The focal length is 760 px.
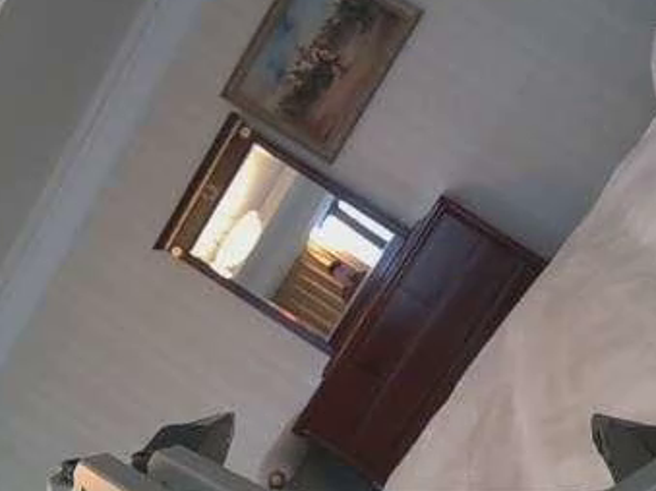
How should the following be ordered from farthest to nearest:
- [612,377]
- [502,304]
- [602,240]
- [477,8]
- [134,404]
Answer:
1. [134,404]
2. [477,8]
3. [502,304]
4. [602,240]
5. [612,377]

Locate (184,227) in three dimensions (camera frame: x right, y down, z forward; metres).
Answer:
(-0.662, -0.084, 3.596)

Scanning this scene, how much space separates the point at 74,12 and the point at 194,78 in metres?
0.665

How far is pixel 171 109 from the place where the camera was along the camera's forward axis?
3611 mm

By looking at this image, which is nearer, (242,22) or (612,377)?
(612,377)

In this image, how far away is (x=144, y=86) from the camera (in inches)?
142.18

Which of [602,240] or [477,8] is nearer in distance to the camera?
[602,240]

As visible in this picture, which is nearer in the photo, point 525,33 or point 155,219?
point 525,33

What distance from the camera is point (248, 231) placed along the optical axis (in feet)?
11.701

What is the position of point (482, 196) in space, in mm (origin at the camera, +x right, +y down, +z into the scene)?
(698, -221, 3379)

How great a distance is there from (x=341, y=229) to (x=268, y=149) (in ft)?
1.626

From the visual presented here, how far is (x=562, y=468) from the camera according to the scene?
71.1 cm

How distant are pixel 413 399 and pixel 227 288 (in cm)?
105.7

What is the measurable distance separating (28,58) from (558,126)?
218.2 centimetres

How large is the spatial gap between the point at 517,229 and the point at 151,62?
1.849 m

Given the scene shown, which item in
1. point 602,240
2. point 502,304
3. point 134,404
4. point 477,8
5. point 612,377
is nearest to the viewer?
point 612,377

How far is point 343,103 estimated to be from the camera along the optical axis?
3.455 m

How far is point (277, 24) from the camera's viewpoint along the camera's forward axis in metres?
3.478

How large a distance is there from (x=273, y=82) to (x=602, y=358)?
114.39 inches

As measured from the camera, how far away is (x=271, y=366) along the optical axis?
3.629 m

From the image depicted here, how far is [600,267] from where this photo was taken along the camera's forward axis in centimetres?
103.2

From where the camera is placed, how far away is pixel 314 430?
10.323 ft

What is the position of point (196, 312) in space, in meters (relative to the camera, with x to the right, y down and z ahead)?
(-0.622, 0.321, 3.675)
